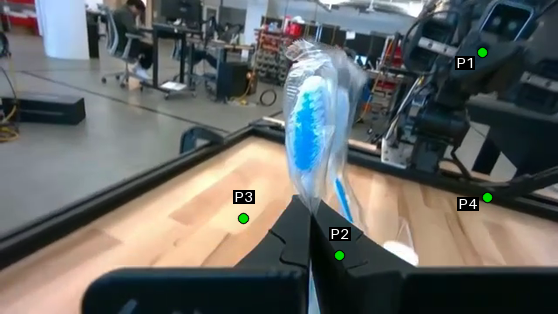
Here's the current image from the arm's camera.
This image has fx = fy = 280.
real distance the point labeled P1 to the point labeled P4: 31.4 cm
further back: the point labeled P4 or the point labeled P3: the point labeled P4
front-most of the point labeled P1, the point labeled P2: the point labeled P2
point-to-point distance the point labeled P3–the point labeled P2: 31.5 cm
